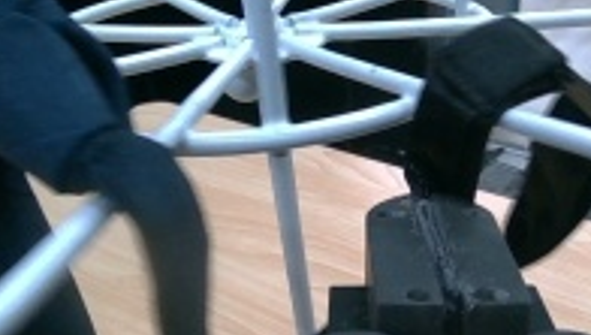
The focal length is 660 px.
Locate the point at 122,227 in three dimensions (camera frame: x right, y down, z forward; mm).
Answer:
(-114, 41, 453)

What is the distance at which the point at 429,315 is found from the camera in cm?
7.9

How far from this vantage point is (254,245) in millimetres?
417

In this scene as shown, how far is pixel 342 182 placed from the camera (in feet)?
1.55

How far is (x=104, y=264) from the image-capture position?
42.1cm

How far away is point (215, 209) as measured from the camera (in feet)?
1.51

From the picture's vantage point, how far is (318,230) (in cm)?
42.4

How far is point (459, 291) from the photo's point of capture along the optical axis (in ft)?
0.26

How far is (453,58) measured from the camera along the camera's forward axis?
102mm

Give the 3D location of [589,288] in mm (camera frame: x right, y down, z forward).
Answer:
(164, 67, 345)

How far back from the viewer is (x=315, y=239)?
1.364 ft
